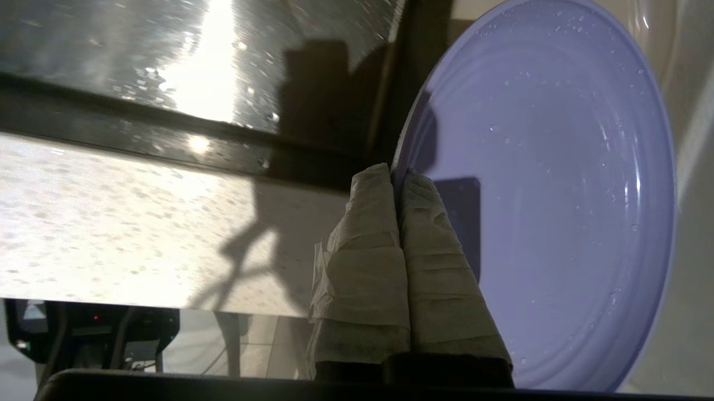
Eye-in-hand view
Give the depth of the spot at pixel (326, 225) relative to the camera. Answer: 256 mm
